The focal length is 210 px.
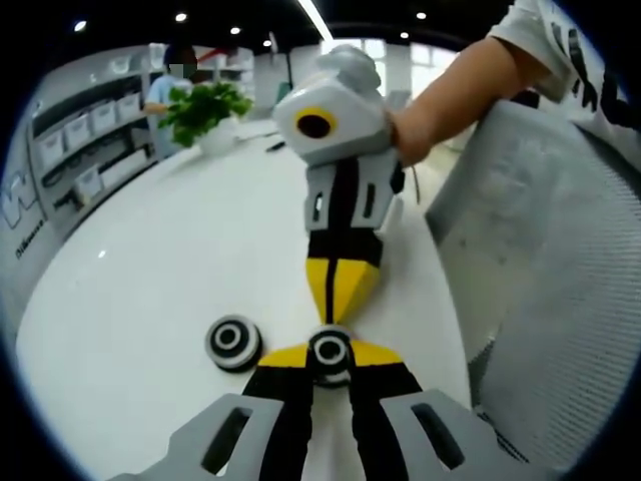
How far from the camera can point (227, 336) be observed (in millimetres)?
128

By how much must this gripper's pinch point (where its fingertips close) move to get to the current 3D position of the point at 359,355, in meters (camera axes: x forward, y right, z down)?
(-0.024, 0.013, -0.006)

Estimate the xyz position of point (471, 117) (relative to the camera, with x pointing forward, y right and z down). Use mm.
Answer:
(171, 170, -149)

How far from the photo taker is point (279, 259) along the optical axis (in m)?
0.214

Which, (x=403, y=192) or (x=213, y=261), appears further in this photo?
(x=403, y=192)

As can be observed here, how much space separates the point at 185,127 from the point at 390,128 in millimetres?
727

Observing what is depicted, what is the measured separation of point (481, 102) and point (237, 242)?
0.337 meters

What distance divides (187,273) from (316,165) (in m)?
0.182

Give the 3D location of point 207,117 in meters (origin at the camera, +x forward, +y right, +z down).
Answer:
(0.540, -0.395, -0.429)

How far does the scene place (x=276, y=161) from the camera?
1.570 ft

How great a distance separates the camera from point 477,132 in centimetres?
18.1

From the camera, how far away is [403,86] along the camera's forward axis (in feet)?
11.151

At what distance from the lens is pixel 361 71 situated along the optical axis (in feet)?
0.341

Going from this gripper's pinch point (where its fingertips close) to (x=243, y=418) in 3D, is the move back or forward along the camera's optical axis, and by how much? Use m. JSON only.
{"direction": "back", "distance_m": 0.066}

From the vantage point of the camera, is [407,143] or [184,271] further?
[184,271]

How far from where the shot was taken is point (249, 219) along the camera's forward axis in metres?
0.278

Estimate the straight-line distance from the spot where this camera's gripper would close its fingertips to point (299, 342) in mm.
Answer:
38

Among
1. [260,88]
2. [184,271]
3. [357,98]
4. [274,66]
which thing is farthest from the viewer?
[260,88]

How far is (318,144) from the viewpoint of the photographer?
14.2cm

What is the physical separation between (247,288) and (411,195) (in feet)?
0.870

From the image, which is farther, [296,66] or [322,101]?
[296,66]

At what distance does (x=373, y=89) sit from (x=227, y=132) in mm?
732

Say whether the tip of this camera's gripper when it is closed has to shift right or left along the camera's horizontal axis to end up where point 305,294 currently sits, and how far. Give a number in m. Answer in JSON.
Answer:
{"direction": "left", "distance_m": 0.020}

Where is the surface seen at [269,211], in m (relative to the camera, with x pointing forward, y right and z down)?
(0.290, -0.078, -0.047)

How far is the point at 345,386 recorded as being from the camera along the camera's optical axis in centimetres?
11.6

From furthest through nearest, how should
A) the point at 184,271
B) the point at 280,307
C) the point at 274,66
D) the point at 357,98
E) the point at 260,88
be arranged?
the point at 260,88
the point at 274,66
the point at 184,271
the point at 280,307
the point at 357,98

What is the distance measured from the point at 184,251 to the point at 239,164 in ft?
1.141
